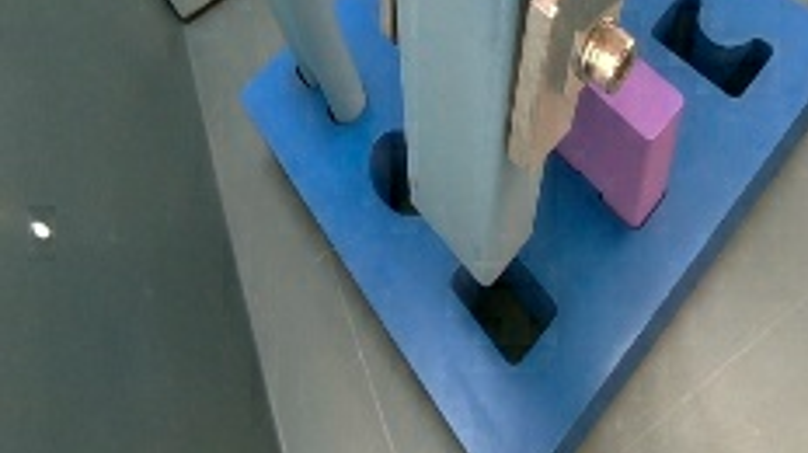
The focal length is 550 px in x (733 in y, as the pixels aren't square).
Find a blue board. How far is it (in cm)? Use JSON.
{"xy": [614, 287], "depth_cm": 23.3}
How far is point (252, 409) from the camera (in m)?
0.287
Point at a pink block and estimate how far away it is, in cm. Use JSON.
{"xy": [625, 141], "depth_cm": 21.2}
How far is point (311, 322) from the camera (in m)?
0.312
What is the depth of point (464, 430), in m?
0.223
